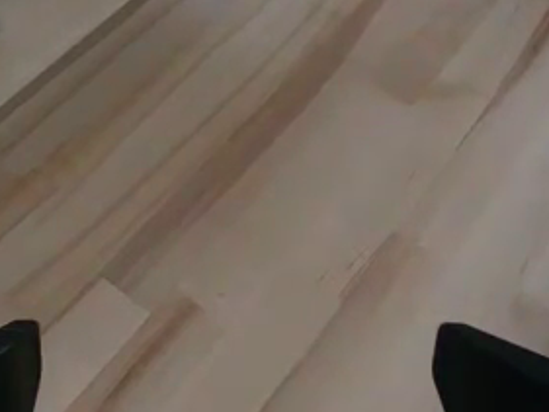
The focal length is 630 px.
- depth offset the spot at 295,209 relative to the spot at 92,12 (centimetres): 13
- the spot at 208,291 distance from the spot at 94,94 (centimetres): 18
- the spot at 94,94 z distance from camera (centimetres): 48
- the spot at 18,55 vs the spot at 217,319 closest: spot at 18,55
- measured depth of the spot at 208,291 (centimetres): 42
- the spot at 213,174 z distance from camera (centimetres): 47
- Euclidean distance the spot at 92,12 to the spot at 213,174 (centimetres): 17
- measured distance the spot at 18,55 to the spot at 217,319 (centimetres): 20
